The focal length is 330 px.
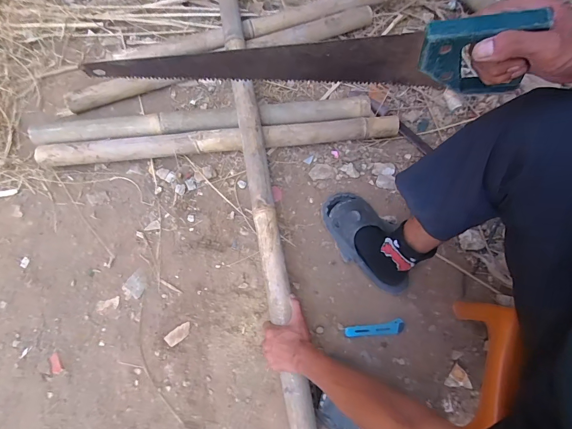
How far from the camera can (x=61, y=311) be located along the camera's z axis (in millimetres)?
778

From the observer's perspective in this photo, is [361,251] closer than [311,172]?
Yes

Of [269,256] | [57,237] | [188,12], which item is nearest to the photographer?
[269,256]

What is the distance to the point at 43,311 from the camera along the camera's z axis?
0.777 m

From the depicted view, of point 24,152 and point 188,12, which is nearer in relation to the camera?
point 24,152

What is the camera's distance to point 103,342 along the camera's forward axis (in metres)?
0.749

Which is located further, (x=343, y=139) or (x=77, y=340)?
(x=343, y=139)

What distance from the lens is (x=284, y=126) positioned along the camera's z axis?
882 millimetres

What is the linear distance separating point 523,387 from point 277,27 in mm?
1067

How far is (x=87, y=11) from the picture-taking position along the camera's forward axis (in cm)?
104.1

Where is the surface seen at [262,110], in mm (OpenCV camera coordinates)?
(-62, -282, 890)

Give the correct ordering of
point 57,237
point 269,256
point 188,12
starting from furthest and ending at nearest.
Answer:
1. point 188,12
2. point 57,237
3. point 269,256

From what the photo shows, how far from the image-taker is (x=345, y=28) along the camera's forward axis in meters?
1.039

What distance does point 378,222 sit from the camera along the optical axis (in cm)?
81.5

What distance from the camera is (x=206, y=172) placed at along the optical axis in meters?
0.891

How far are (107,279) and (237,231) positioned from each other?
13.21 inches

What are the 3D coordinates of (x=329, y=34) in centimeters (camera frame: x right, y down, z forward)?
(13.5, -56.3, 102.6)

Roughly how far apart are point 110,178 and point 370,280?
0.736m

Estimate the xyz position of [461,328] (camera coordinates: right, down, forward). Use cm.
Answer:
(42.1, 27.5, 77.1)

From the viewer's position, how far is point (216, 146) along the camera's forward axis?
2.896ft

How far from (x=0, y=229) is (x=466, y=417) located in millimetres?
1213

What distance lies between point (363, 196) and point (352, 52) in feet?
1.897

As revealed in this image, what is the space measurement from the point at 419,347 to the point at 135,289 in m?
0.692
